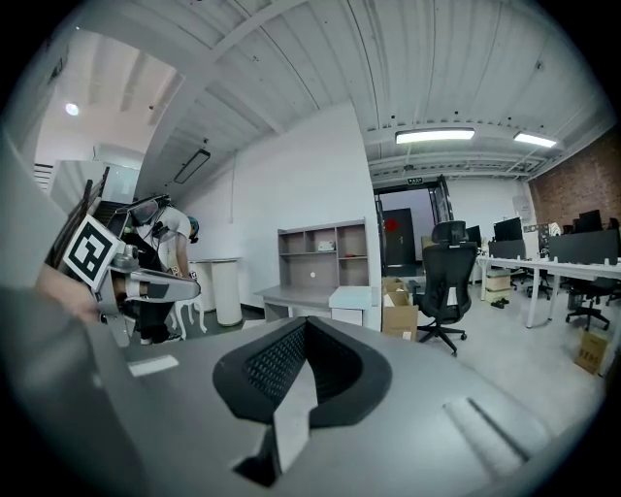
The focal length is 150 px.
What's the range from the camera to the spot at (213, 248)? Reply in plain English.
It's about 230 centimetres away.
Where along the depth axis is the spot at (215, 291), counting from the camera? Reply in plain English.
Looks like 143 centimetres.
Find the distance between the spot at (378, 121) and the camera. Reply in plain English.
Estimated at 167 centimetres.
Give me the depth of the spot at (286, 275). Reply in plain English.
Looks like 155 centimetres.
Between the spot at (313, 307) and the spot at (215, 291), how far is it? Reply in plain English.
That's roughly 116 centimetres.
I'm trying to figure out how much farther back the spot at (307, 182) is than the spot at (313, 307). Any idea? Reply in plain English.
It's 54 centimetres deeper.
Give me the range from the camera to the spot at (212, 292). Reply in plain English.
Depth: 185 centimetres.
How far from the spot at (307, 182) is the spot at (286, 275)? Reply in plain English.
Close to 103 centimetres.
